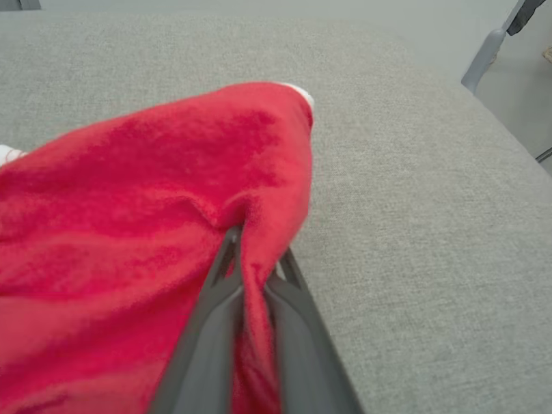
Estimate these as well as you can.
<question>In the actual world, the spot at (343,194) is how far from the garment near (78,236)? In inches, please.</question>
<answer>5.5 inches.</answer>
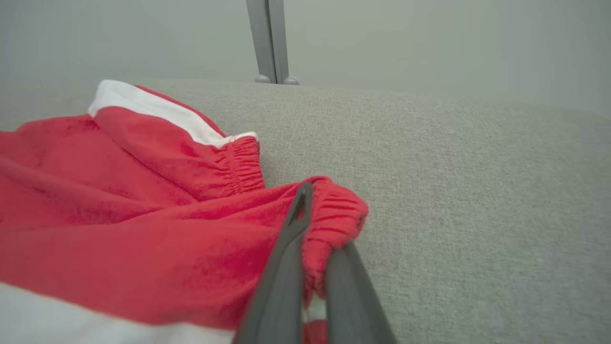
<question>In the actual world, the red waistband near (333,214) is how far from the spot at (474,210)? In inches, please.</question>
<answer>4.7 inches.</answer>
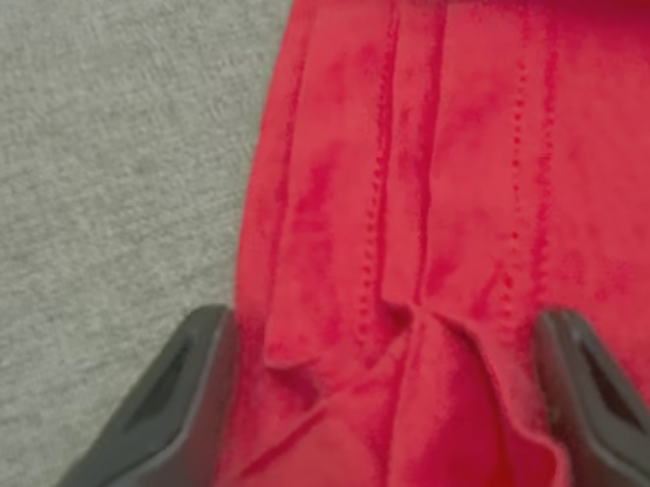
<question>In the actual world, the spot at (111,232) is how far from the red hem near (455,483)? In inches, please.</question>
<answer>2.3 inches.</answer>
